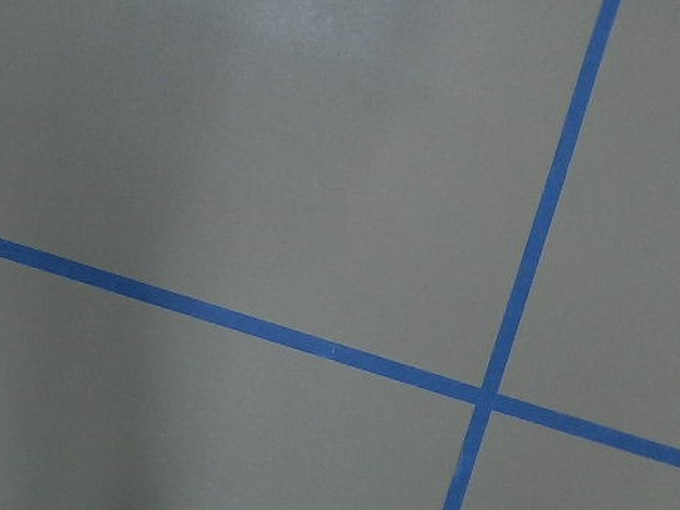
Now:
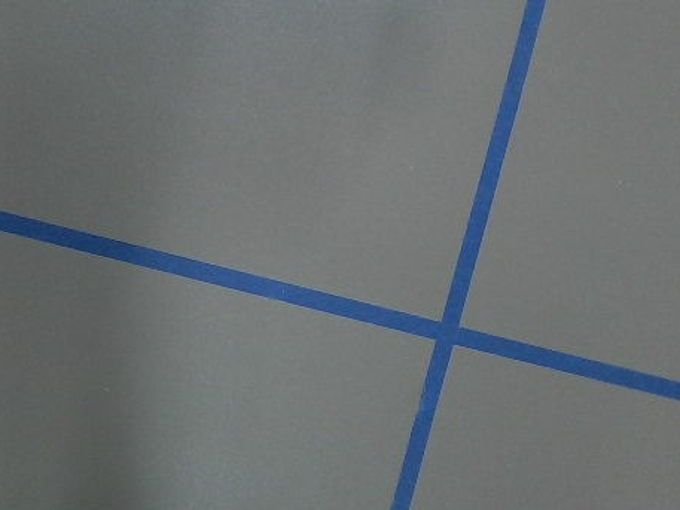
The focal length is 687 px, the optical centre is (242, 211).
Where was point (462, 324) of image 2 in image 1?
[500, 392]
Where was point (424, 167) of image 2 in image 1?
[471, 240]
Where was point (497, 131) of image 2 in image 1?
[542, 210]
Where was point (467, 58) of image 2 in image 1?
[516, 140]
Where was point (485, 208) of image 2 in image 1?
[527, 282]
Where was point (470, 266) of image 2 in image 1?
[511, 336]
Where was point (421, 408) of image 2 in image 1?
[458, 469]
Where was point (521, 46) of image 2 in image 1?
[567, 132]
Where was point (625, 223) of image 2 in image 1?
[660, 303]
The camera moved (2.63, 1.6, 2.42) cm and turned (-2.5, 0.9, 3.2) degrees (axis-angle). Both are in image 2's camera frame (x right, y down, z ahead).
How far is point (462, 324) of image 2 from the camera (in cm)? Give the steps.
Match in image 1: (500, 392)
Lens distortion: small
Without the rotation = (500, 392) rotated by (2.5, -0.9, -3.2) degrees = (494, 345)
Parallax in x = 494 - 462 = 32 px
Pixels from centre = 494 - 242 = 252 px
Depth = (focal length × move right - pixels from centre × move ahead) / parallax = (687 × 2.63 - 252 × 2.42) / 32 = (1806.81 - 609.84) / 32 = 1196.97 / 32 = 37.4 cm
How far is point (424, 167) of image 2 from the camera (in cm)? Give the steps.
Match in image 1: (471, 240)
Lens distortion: small
Without the rotation = (471, 240) rotated by (2.5, -0.9, -3.2) degrees = (459, 197)
Parallax in x = 459 - 424 = 35 px
Pixels from centre = 459 - 242 = 217 px
Depth = (focal length × move right - pixels from centre × move ahead) / parallax = (687 × 2.63 - 217 × 2.42) / 35 = (1806.81 - 525.14) / 35 = 1281.67 / 35 = 36.6 cm
